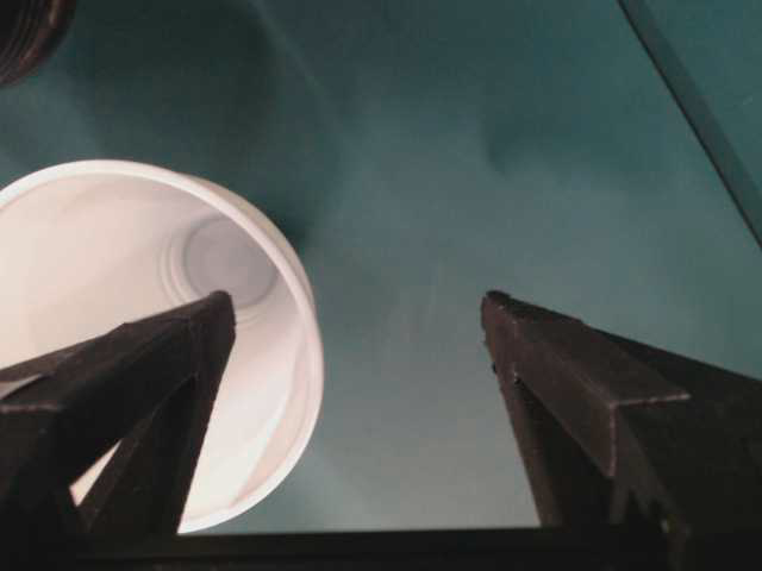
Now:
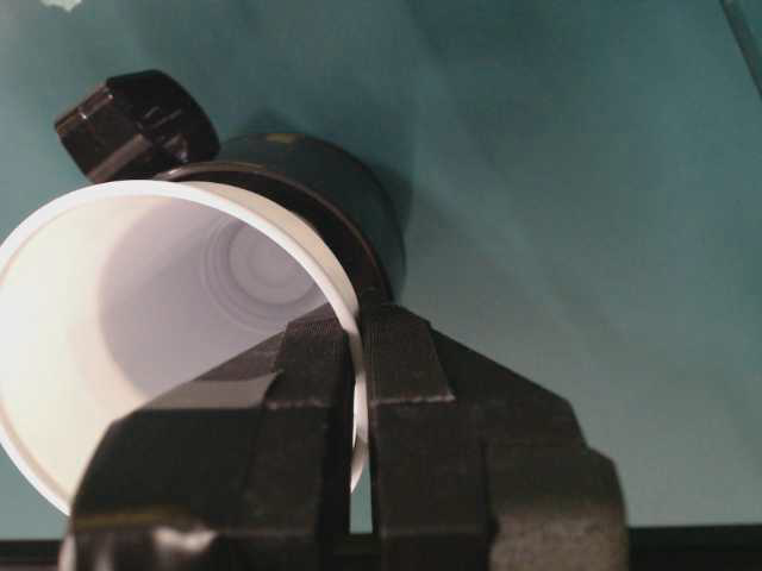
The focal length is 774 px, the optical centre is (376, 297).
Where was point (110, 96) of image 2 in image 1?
out of view
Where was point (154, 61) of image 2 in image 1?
out of view
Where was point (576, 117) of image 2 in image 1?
out of view
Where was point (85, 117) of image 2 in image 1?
out of view
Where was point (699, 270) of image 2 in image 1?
out of view
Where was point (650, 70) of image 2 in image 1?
out of view
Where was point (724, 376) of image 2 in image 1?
[479, 74]
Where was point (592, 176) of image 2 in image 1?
out of view
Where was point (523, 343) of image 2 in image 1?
[245, 59]
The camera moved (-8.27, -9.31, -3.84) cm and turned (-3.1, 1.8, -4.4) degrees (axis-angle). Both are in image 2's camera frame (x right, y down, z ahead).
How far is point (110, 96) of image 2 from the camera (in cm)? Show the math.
In image 1: out of view, so can't triangulate
Depth by eye ≈ 16.1 cm
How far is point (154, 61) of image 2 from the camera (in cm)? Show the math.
In image 1: out of view, so can't triangulate
Depth by eye ≈ 22.3 cm
